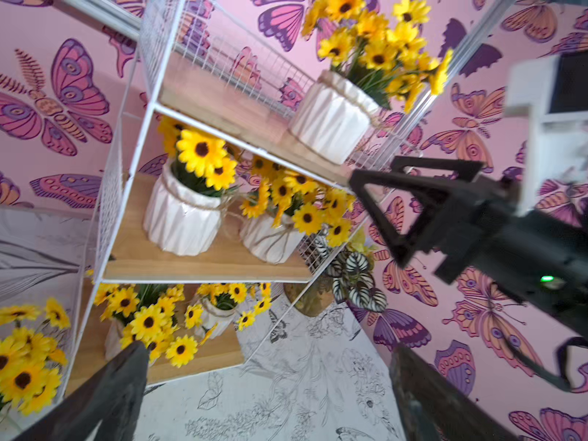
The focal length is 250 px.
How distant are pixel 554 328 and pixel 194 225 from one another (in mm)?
764

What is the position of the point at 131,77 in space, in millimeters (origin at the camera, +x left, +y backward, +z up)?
(267, -375, 220)

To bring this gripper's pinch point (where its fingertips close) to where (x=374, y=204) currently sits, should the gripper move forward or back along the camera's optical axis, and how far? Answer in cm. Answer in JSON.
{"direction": "forward", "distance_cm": 10.8}

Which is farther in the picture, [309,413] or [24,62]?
[309,413]

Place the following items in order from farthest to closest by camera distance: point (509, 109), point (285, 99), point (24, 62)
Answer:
point (285, 99), point (24, 62), point (509, 109)

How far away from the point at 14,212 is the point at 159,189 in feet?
1.468

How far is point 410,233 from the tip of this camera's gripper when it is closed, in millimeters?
131

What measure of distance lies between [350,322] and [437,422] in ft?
2.635

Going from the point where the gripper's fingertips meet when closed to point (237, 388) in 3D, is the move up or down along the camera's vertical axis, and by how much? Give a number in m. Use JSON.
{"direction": "down", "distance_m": 0.247}

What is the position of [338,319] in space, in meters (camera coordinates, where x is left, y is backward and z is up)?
(-0.134, -0.803, -0.290)

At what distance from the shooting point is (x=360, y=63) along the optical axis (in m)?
0.276

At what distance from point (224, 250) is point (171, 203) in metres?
0.102

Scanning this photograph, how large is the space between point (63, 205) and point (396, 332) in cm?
95.3

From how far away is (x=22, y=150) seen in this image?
42.1cm

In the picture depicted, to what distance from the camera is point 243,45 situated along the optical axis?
0.519 meters

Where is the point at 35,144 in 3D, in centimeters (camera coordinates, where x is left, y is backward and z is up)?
(50.0, -42.5, 13.8)

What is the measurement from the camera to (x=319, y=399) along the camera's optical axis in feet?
1.805

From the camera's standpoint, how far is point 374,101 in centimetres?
29.3

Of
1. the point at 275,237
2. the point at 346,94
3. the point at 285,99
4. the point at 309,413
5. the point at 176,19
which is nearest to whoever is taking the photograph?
the point at 176,19

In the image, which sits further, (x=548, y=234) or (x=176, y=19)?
(x=548, y=234)

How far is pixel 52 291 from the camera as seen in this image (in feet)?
1.266

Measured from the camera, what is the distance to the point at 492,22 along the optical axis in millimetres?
693

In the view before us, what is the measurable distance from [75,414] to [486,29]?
3.293 feet

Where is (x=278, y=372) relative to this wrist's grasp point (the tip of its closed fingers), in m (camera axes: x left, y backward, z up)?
(0.028, -0.441, -0.257)

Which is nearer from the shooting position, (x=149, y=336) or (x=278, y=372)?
(x=149, y=336)

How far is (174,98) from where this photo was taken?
0.155 meters

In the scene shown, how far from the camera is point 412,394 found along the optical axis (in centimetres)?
8.9
